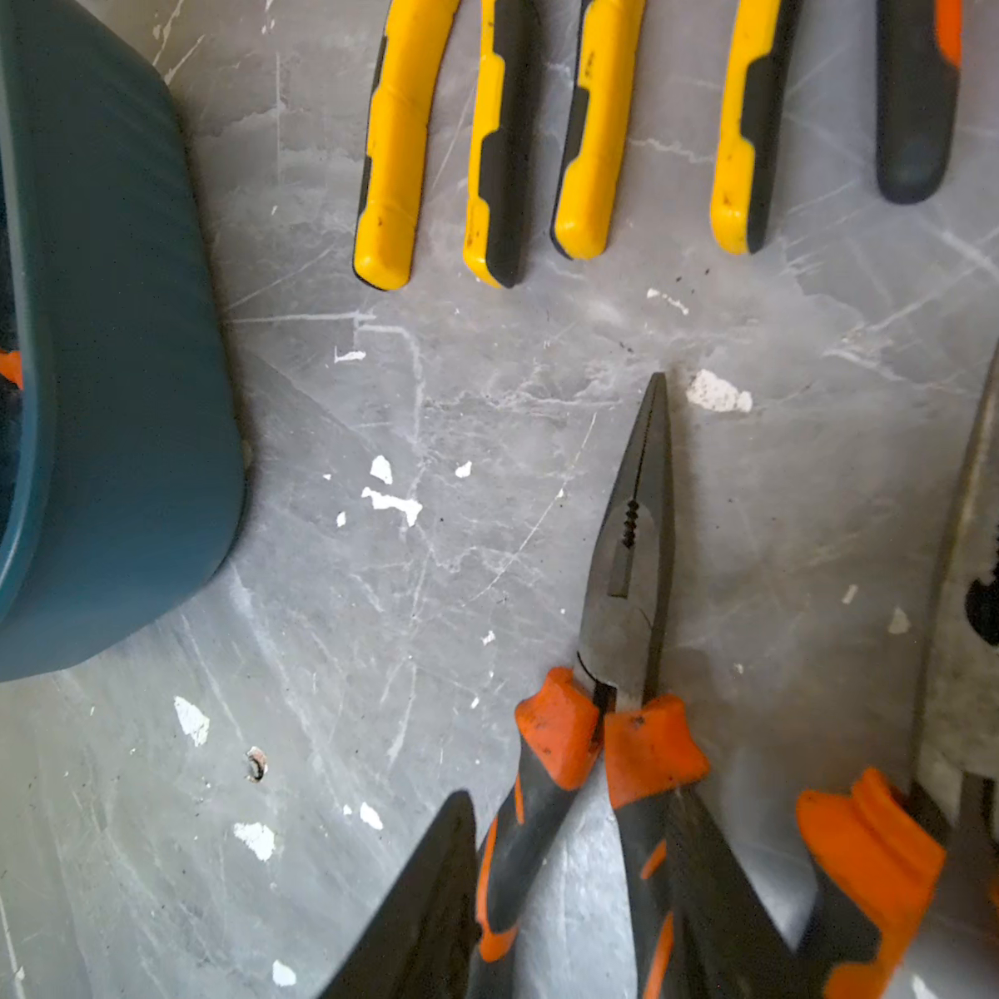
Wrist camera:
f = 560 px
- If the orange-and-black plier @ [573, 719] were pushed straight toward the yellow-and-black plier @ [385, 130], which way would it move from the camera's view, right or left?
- left
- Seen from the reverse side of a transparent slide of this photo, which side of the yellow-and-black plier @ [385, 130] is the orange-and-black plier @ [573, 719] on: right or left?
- left
